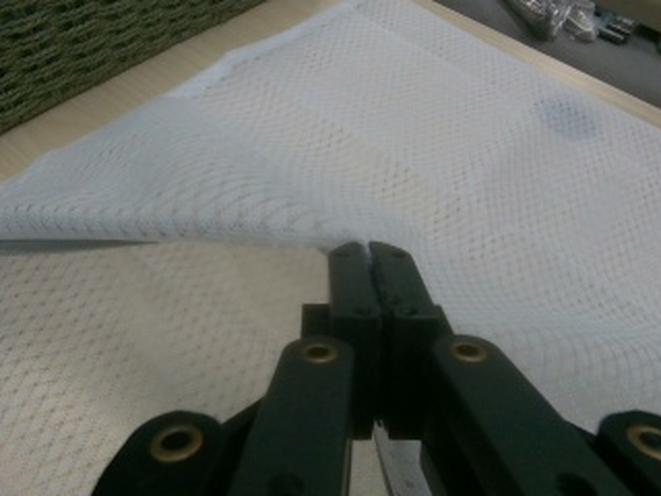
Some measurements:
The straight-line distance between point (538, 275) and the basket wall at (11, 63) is 12 inches.
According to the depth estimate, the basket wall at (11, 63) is 9 inches from the camera.
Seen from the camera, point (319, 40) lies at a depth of 14 inches.
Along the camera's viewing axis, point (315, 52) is 13 inches out.
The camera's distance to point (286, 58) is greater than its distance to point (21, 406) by 6 inches.
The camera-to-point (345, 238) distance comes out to 5 inches.
